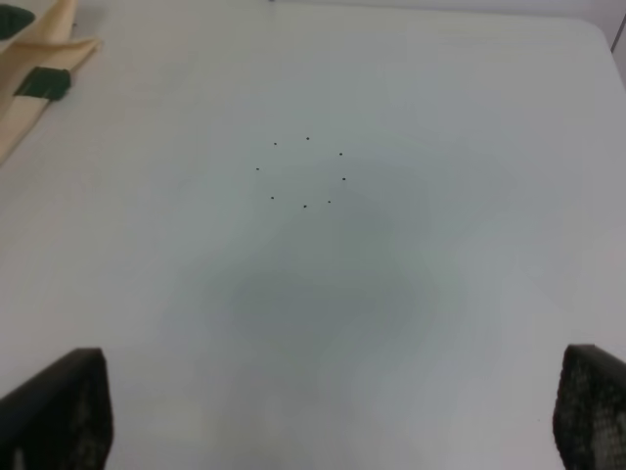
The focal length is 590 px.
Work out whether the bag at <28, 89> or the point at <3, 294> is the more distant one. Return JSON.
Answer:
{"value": "bag at <28, 89>"}
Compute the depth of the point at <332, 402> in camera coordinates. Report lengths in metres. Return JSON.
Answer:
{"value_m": 0.364}
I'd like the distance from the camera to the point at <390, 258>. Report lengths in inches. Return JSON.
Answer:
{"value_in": 17.2}
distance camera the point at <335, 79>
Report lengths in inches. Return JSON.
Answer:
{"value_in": 22.8}
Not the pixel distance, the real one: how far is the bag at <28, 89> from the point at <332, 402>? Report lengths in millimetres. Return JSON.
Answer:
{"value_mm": 407}
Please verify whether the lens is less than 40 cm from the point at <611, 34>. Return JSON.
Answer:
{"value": false}
